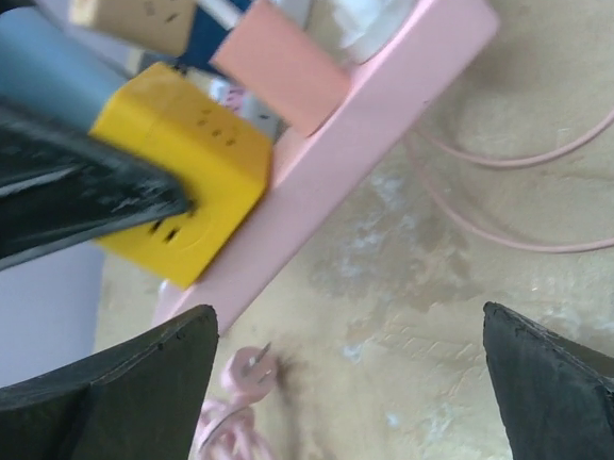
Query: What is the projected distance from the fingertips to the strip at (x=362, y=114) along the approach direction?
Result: 6.1 cm
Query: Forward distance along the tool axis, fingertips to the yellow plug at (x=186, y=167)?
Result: 4.5 cm
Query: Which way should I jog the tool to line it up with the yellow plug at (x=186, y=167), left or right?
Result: left
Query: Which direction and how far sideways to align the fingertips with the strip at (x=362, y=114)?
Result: 0.5 cm to the right
